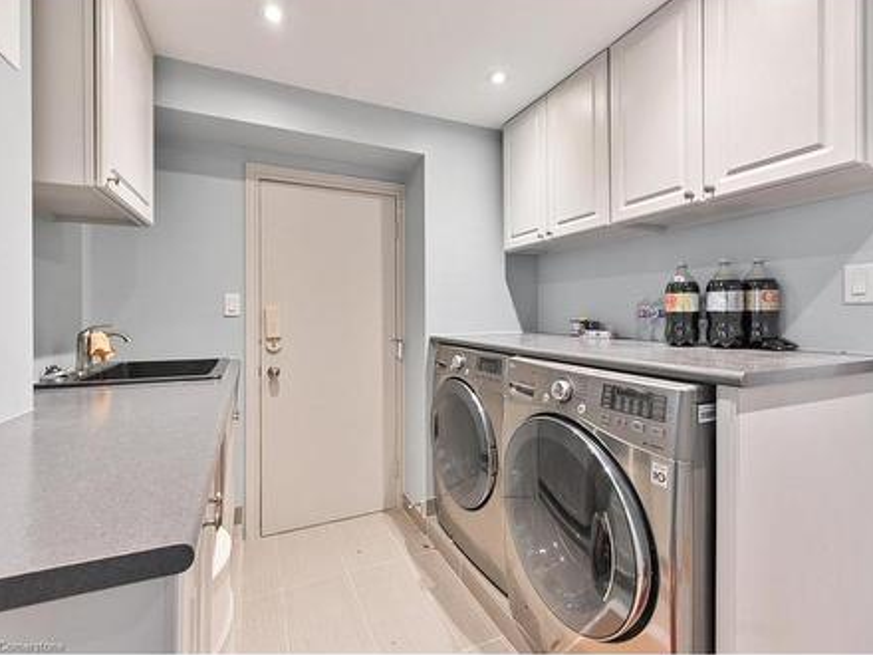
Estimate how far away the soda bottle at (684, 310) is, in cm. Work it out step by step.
Endpoints: (681, 263), (681, 346)
Physical size ≈ 31.7 cm
Size in pixels = 346 - 263 = 83 px
Focal length ≈ 410 px
Depth = focal length · physical size / size in pixels = 410 · 31.7 / 83 = 156.6 cm
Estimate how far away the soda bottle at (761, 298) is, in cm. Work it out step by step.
Endpoints: (762, 260), (765, 346)
Physical size ≈ 29.4 cm
Size in pixels = √((765 - 762)² + (346 - 260)²) = 86 px
Depth = focal length · physical size / size in pixels = 410 · 29.4 / 86 = 140.2 cm
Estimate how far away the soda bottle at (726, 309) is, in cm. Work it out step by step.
Endpoints: (724, 260), (724, 348)
Physical size ≈ 31.0 cm
Size in pixels = 348 - 260 = 88 px
Depth = focal length · physical size / size in pixels = 410 · 31.0 / 88 = 144.4 cm
